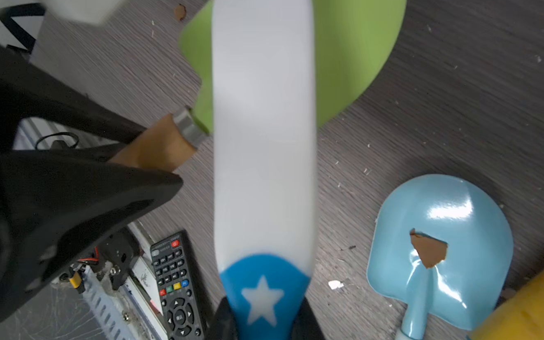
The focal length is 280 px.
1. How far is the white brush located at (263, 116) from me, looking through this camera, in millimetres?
84 millimetres.
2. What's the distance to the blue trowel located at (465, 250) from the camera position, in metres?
0.172 metres.
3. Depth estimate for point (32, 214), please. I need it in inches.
2.8 inches.
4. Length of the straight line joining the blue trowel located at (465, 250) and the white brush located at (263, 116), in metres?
0.161 metres.
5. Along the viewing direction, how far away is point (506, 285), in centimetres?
17.3 centimetres.
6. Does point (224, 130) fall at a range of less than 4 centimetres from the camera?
Nope.
